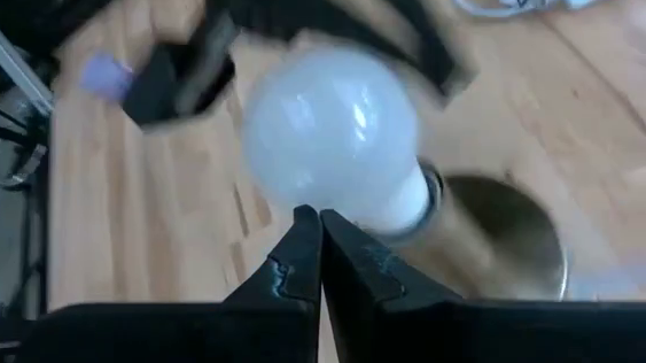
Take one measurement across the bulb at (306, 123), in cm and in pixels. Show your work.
Physical size ≈ 6.1 cm
Edge pixels: (247, 105), (415, 156)
Size in pixels = sqrt((415 - 247)^2 + (156 - 105)^2) = 176 px
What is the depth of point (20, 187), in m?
1.839
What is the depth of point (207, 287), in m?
0.293
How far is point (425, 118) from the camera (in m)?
0.249
